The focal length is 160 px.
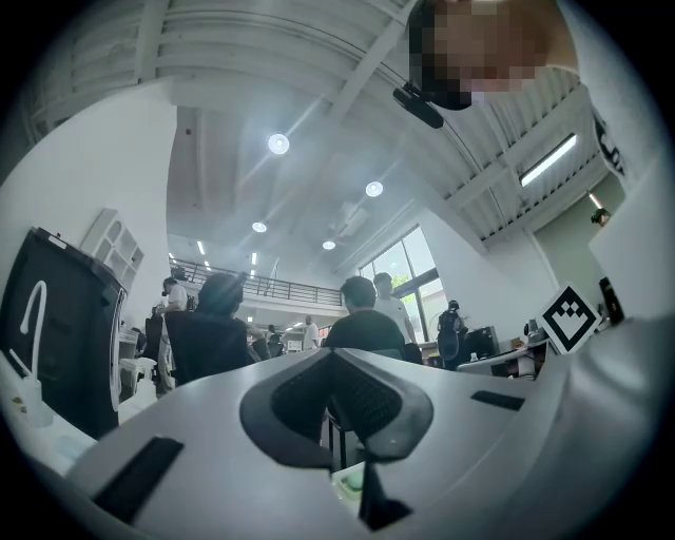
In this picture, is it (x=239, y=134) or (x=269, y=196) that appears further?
(x=269, y=196)

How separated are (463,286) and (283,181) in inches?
226.87

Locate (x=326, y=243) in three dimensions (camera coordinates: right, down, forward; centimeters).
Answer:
(-33.4, -106.7, 626.0)

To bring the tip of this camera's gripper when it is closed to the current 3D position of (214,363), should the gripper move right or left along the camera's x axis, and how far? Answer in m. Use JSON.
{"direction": "left", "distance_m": 0.530}

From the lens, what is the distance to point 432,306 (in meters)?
3.86

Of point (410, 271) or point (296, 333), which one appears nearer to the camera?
point (410, 271)

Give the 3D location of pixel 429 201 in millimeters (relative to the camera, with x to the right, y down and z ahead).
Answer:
(1189, -850, 1718)

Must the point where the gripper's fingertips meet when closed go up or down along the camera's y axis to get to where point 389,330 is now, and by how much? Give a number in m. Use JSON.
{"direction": "down", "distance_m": 0.285}

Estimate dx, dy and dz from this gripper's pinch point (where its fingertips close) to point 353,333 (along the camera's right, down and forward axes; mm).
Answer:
(89, 275, 660)

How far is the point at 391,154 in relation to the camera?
1.33 meters

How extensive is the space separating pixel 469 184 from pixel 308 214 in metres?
5.00

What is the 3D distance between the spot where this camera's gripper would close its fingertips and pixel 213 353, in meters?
0.74

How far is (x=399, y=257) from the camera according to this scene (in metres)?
5.21

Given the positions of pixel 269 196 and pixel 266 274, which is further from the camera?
pixel 266 274

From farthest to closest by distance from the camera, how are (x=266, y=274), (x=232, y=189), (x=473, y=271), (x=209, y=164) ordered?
(x=266, y=274) > (x=232, y=189) > (x=209, y=164) > (x=473, y=271)

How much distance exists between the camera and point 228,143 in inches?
129.27

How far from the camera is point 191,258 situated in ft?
16.46

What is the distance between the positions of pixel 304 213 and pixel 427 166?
15.533 feet

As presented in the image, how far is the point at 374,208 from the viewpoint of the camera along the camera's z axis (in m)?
5.05

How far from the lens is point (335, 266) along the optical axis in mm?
7603

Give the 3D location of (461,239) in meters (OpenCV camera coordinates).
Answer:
(3.052, -0.719, 3.184)

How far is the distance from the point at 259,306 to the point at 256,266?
1.88 m

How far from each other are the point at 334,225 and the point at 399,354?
547.6 cm

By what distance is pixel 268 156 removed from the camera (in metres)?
3.87

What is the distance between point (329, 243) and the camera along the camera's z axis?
6.25 metres

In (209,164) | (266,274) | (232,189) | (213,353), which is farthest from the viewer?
(266,274)

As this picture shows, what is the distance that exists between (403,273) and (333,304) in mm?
3178
